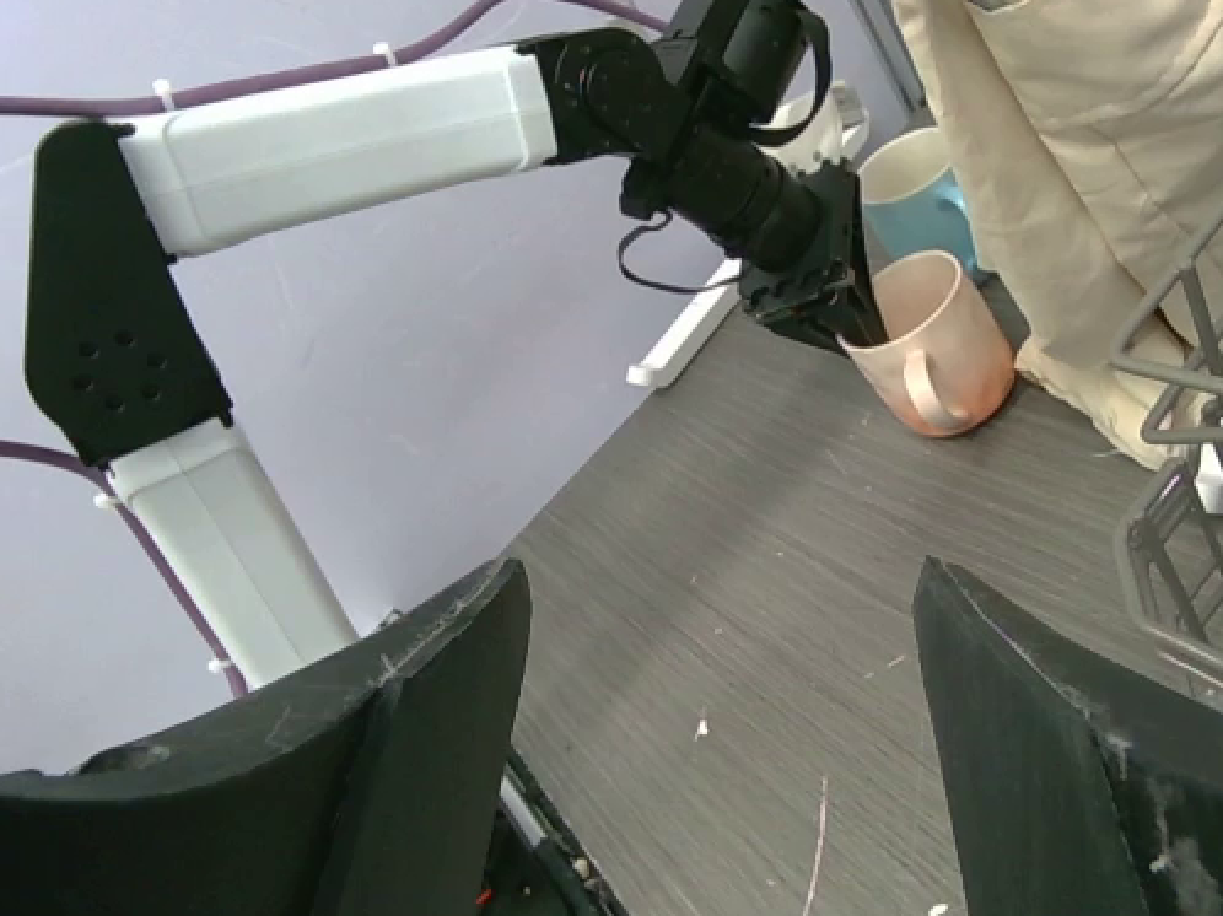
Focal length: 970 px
> Where, left or right, would the pink ghost mug seen at (939, 372) be in a left-right mirrored copy of the picture?
left
> If the photo were flipped upside down, which of the light blue mug seen at (912, 200) or the pink ghost mug seen at (939, 372) would end up nearer the bottom edge?
the light blue mug
